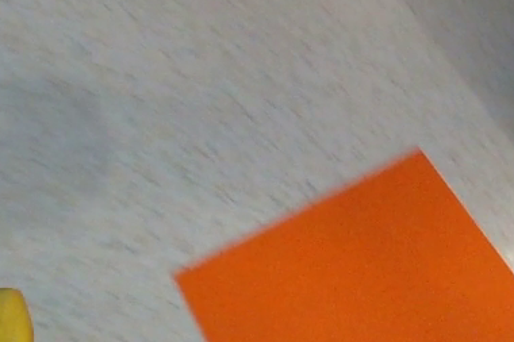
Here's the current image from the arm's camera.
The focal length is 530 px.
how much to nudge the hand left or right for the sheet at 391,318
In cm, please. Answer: right 6.0 cm
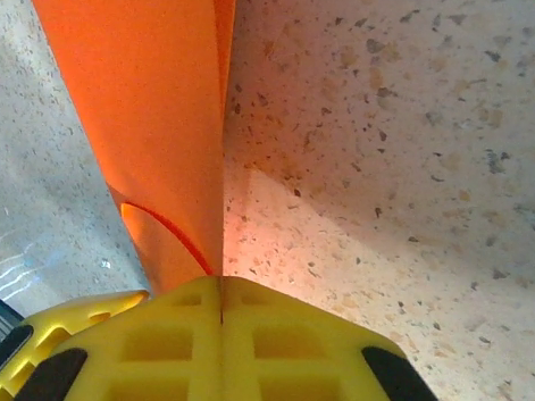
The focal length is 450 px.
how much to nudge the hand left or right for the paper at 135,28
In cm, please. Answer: left 2.2 cm
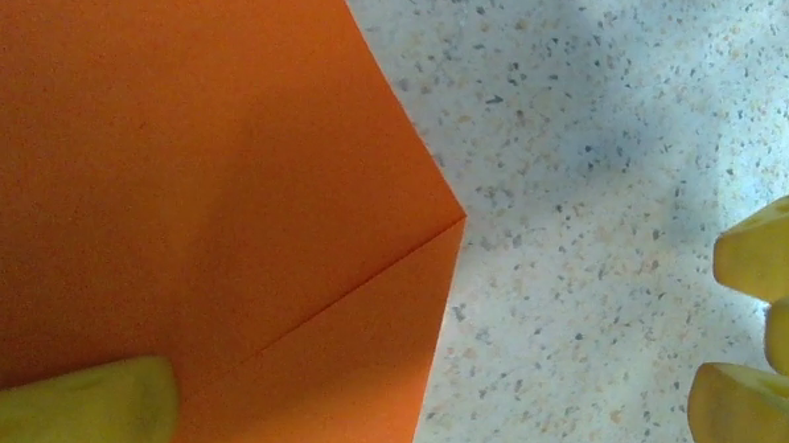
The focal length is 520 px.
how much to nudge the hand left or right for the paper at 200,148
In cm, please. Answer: left 4.4 cm
